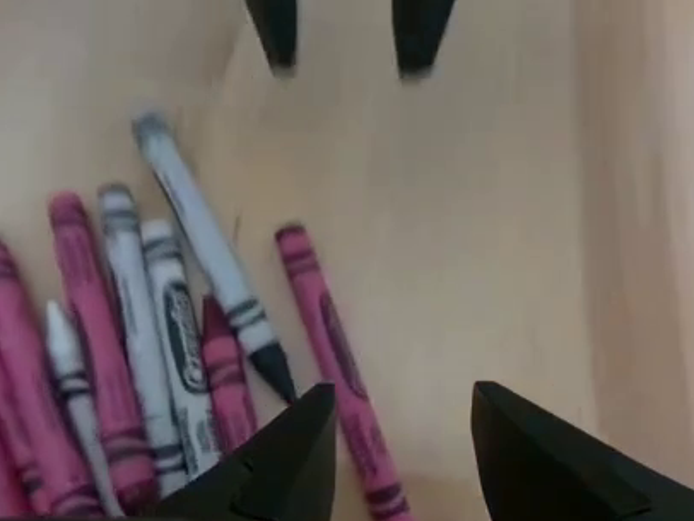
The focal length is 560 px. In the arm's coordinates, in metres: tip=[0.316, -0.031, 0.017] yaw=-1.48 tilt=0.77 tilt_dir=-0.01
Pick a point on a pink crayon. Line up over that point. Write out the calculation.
Pink crayon: pixel (375, 468)
Where the gripper would land: (392, 427)
Error right in the image: about -0.005 m
Error up in the image: about -0.011 m
Image right, in the arm's axes = (cos(yaw), sin(yaw)) = (cos(-1.48), sin(-1.48)) = (0.091, -0.996)
Image up, in the arm's axes = (-sin(yaw), cos(yaw)) = (0.996, 0.091)
Move = error right * image right + error up * image up = -0.005 * (0.091, -0.996) + (-0.011) * (0.996, 0.091) = (-0.011, 0.004) m
New position = tip + move = (0.316, -0.031) + (-0.011, 0.004) = (0.305, -0.027) m
Length of the move = sqrt((-0.011)^2 + 0.004^2) = 0.012 m
Lined up before moving (within 0.02 m)? 0.012 < 0.02, so yes
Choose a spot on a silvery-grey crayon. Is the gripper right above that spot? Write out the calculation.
Silvery-grey crayon: pixel (247, 315)
Where the gripper would land: (392, 427)
Error right in the image: about -0.036 m
Error up in the image: about 0.024 m
Image right, in the arm's axes = (cos(yaw), sin(yaw)) = (cos(-1.48), sin(-1.48)) = (0.091, -0.996)
Image up, in the arm's axes = (-sin(yaw), cos(yaw)) = (0.996, 0.091)
Move = error right * image right + error up * image up = -0.036 * (0.091, -0.996) + 0.024 * (0.996, 0.091) = (0.021, 0.038) m
New position = tip + move = (0.316, -0.031) + (0.021, 0.038) = (0.337, 0.007) m
Length of the move = sqrt(0.021^2 + 0.038^2) = 0.043 m
Lined up (within 0.02 m)? 0.043 >= 0.02, so no
